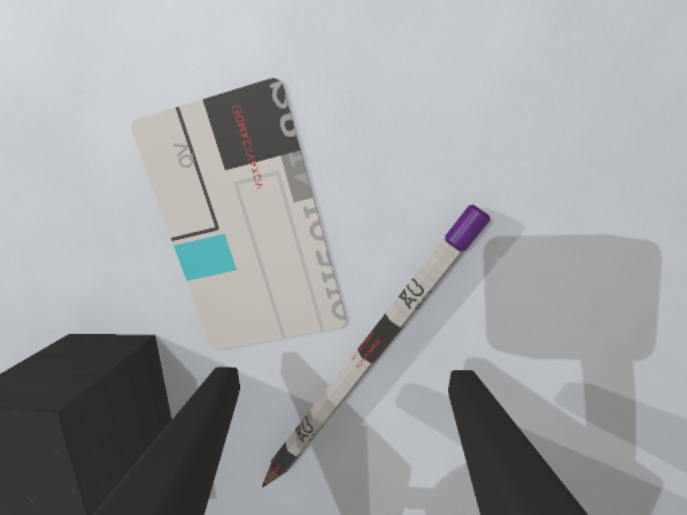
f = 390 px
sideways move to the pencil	0.5 inches to the right
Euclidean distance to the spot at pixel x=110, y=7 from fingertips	5.3 inches
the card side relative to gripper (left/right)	left
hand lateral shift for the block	3.1 inches to the left
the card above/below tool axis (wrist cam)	1.5 inches up
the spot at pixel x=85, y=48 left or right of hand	left
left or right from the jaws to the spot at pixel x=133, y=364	left
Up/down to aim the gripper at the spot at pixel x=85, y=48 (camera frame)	up
